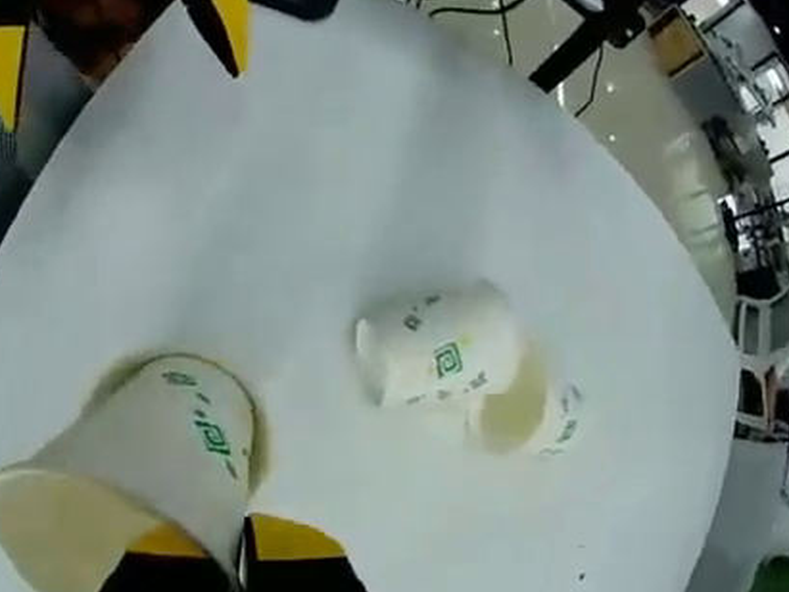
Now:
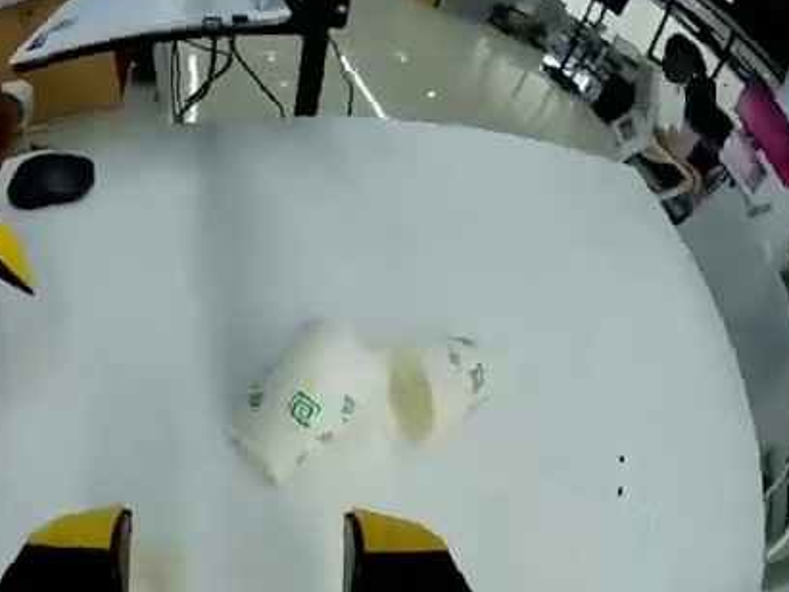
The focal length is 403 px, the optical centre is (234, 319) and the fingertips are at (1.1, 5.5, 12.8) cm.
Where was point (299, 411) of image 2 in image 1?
[444, 360]
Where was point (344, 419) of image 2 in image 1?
[466, 390]
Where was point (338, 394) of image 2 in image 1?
[479, 367]
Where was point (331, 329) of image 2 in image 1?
[505, 304]
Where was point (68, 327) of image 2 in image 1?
[237, 137]
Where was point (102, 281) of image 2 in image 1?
[301, 112]
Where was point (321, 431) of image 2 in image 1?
[443, 387]
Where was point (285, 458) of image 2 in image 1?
[402, 390]
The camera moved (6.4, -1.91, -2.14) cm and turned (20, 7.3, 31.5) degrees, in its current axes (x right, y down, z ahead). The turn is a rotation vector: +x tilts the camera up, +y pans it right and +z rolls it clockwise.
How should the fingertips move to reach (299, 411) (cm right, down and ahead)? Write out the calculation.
Match in image 1: (444, 360)
Lens distortion: too large to triangulate
Depth ≈ 21.7 cm
Right of the camera ≈ 3.6 cm
Down from the camera ≈ 5.1 cm
From the fingertips = (right, down, depth) - fingertips = (3.6, 5.1, 21.7) - (1.1, 5.5, 12.8) = (2.5, -0.4, 8.9) cm
Between the fingers? no
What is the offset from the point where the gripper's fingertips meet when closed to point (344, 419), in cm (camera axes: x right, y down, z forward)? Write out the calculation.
Match in image 1: (466, 390)
Lens distortion: too large to triangulate
Depth ≈ 22.6 cm
Right of the camera ≈ 6.5 cm
Down from the camera ≈ 5.9 cm
From the fingertips = (right, down, depth) - fingertips = (6.5, 5.9, 22.6) - (1.1, 5.5, 12.8) = (5.4, 0.4, 9.8) cm
Between the fingers? no
